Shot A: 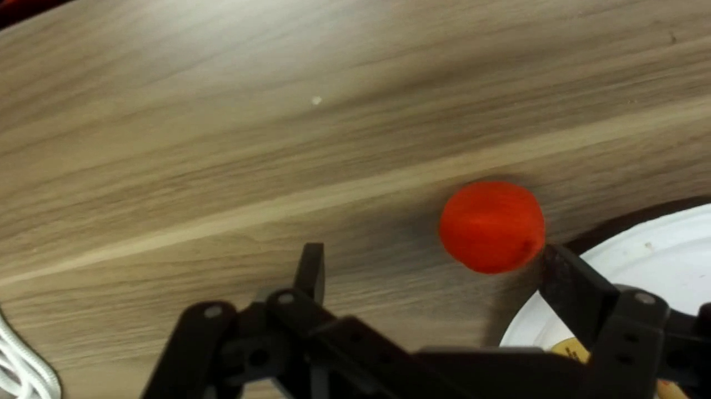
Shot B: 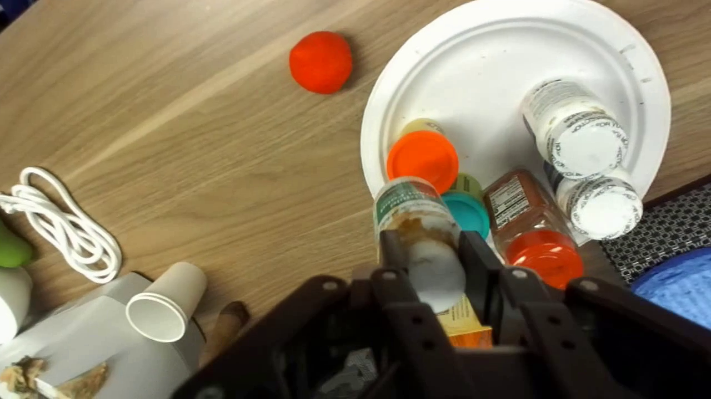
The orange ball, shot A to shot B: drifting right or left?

left

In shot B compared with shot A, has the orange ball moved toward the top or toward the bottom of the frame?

toward the top

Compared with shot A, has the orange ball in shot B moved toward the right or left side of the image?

left

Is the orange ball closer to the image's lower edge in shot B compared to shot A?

no

